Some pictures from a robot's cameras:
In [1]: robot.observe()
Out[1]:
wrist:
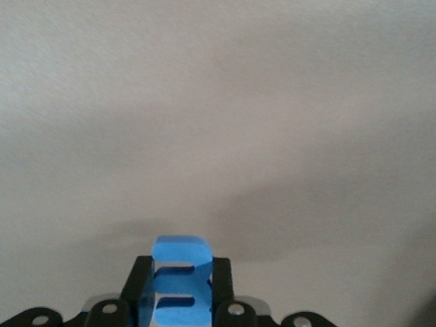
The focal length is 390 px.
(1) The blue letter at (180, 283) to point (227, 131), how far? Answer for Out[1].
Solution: 7.5 centimeters
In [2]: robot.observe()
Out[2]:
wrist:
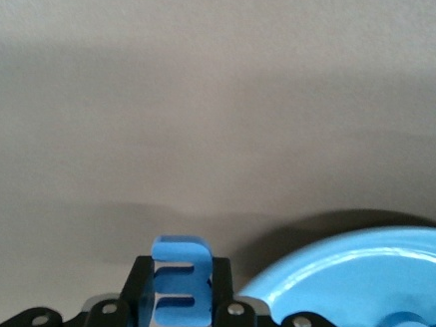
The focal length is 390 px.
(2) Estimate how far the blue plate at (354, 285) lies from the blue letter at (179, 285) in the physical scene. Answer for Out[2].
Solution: 9.9 centimeters
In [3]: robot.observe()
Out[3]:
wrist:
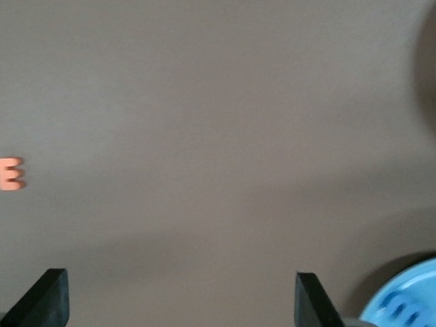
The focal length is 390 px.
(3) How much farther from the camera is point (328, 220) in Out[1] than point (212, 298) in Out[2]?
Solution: 7.1 centimeters
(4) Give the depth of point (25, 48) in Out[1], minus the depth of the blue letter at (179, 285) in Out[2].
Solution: 2.7 centimeters
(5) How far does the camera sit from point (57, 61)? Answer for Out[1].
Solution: 18.2 centimeters
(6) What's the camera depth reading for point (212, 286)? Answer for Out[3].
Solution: 37.7 centimeters
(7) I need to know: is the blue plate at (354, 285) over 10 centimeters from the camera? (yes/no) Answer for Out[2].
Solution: yes
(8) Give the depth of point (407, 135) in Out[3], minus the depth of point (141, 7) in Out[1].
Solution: 16.9 centimeters
